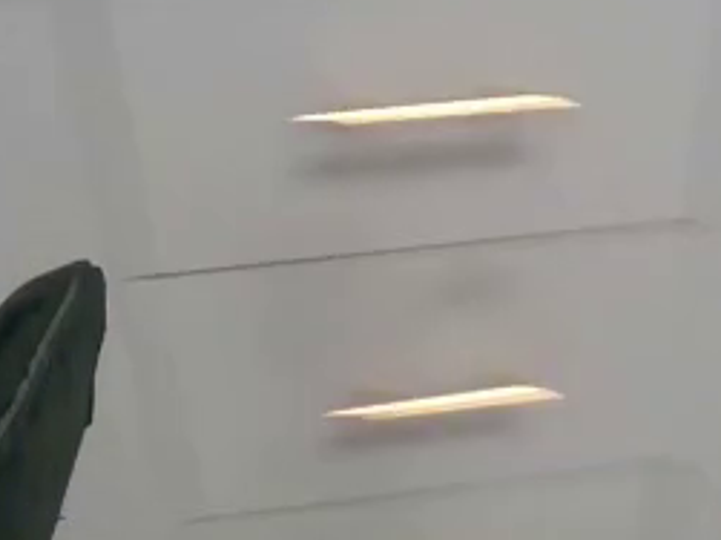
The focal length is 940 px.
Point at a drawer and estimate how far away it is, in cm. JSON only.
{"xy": [291, 343], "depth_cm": 61.6}
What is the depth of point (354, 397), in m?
0.65
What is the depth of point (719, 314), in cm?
65.7
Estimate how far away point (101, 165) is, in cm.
53.1
